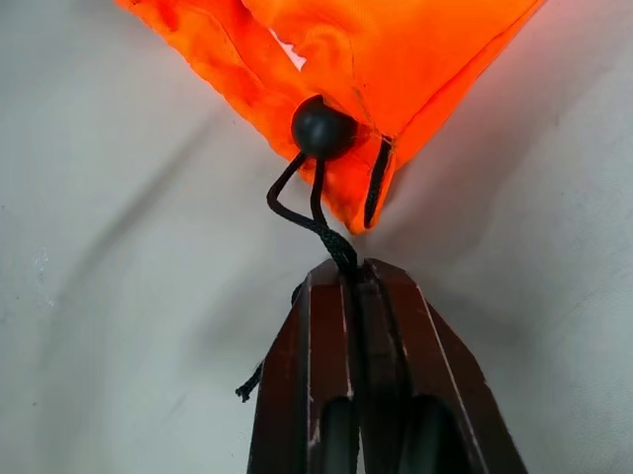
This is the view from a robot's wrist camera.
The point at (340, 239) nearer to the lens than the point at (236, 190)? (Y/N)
Y
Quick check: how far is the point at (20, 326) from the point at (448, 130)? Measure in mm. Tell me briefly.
I get 150 millimeters.
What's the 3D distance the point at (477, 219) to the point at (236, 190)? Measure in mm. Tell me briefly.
It's about 69 millimeters.
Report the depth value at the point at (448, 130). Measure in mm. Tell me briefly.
Roughly 103 millimeters from the viewpoint.
